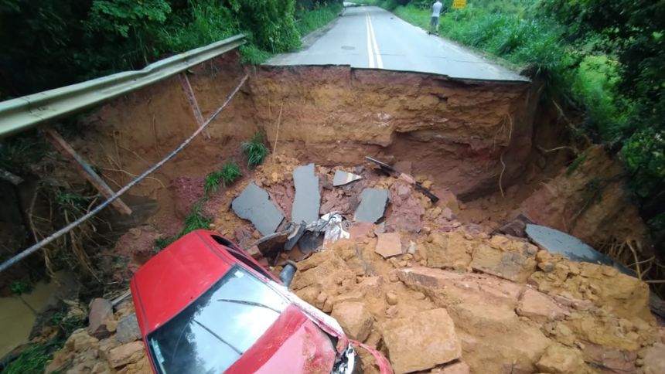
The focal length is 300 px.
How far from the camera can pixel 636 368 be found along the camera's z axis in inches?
114

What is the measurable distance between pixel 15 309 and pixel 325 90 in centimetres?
639

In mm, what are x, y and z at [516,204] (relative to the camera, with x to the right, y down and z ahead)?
(4226, 399, 6824)

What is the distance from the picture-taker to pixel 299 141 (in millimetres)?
6934

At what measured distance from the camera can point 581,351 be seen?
10.0 ft

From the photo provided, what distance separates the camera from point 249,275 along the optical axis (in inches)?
126

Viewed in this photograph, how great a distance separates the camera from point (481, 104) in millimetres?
6172

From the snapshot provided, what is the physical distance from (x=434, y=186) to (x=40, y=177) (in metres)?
6.92

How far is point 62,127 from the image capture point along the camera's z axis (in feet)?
14.5

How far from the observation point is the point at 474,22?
1060 centimetres

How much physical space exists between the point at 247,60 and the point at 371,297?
5637 mm

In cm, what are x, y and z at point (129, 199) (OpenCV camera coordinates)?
(-347, 22, 509)

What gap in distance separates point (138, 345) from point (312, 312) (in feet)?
7.22

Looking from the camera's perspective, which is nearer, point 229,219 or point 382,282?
point 382,282

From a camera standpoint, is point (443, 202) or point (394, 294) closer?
point (394, 294)

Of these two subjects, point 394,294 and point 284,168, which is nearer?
point 394,294

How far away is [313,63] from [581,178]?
18.8ft

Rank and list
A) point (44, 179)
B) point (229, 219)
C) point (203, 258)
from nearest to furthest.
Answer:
point (203, 258), point (44, 179), point (229, 219)

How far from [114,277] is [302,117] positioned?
15.2 ft

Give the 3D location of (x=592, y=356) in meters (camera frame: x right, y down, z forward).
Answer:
(2.62, 1.71, 3.00)

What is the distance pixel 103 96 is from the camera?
3768 mm

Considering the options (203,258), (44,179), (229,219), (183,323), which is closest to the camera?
(183,323)

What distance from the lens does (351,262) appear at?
181 inches
